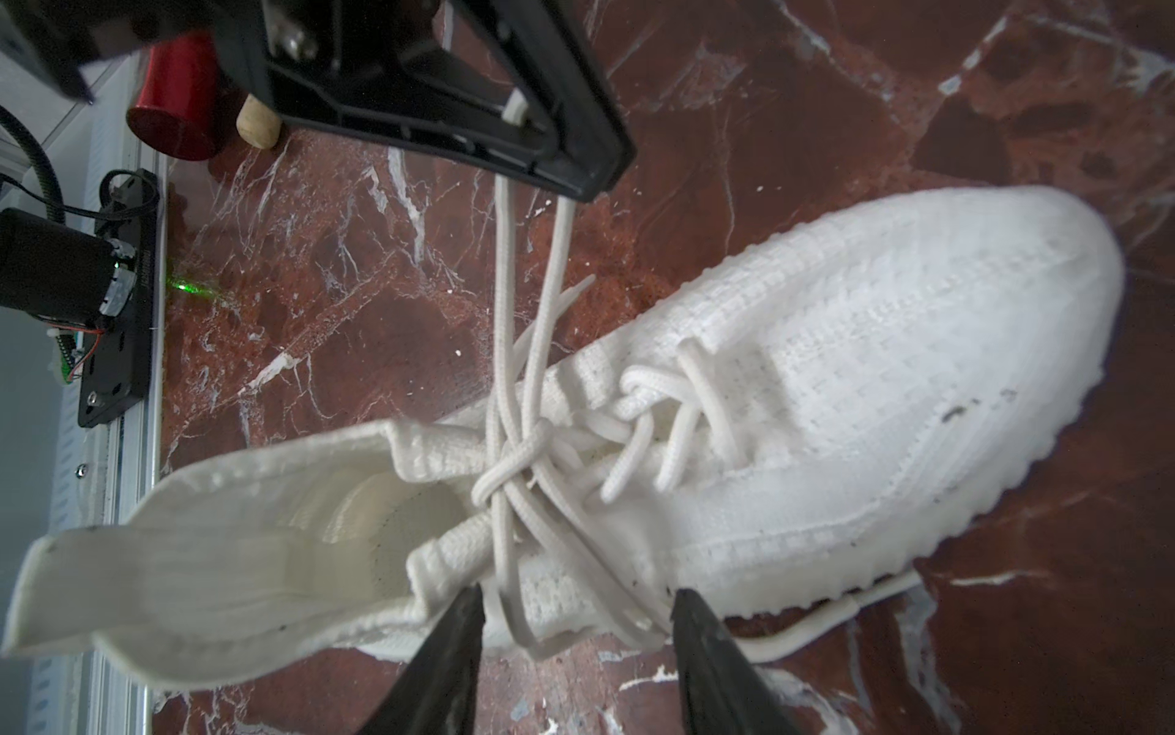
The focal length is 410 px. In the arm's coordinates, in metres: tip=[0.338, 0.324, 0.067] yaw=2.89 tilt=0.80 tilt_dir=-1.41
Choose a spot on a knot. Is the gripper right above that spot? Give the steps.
Knot: pixel (508, 470)
Going straight down, the gripper lands at: (575, 602)
Gap right in the picture ≈ -0.008 m
Gap up in the picture ≈ 0.028 m
Picture right, in the arm's axes = (cos(yaw), sin(yaw)) = (cos(2.89), sin(2.89)) = (-0.969, 0.249)
Picture up, in the arm's axes = (-sin(yaw), cos(yaw)) = (-0.249, -0.969)
Move = gap right × picture right + gap up × picture up = -0.008 × (-0.969, 0.249) + 0.028 × (-0.249, -0.969) = (0.001, -0.029) m
New position = tip + move = (0.338, 0.324) + (0.001, -0.029) = (0.339, 0.295) m
Length of the move = √(0.001² + (-0.029)²) = 0.029 m
Lined up (within 0.02 m)? 0.029 ≥ 0.02, so no
